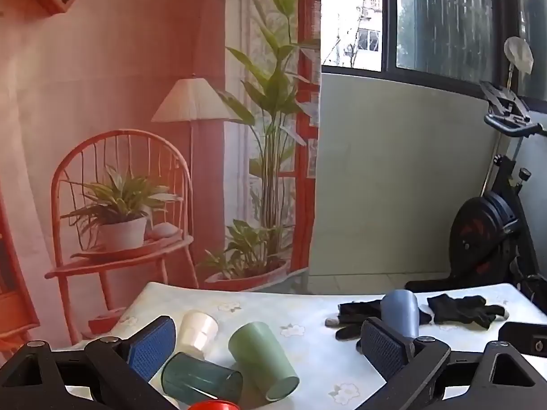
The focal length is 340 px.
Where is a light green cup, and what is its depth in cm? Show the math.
Position in the image: (254, 346)
Edge pixels: (243, 373), (283, 349)
Size in the image = √((283 - 243)² + (373 - 349)²) = 47 px
True size ≈ 6.3 cm
Depth = focal length × true size / size in the image = 340 × 6.3 / 47 = 45.6 cm
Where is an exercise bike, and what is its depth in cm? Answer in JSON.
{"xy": [491, 249], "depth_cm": 115.7}
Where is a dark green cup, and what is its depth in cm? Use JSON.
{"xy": [189, 379], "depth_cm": 39.6}
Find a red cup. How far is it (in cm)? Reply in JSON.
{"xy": [206, 405], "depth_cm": 34.4}
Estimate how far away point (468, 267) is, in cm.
132.0
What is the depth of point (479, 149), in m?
1.416
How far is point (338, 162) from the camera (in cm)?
142.9
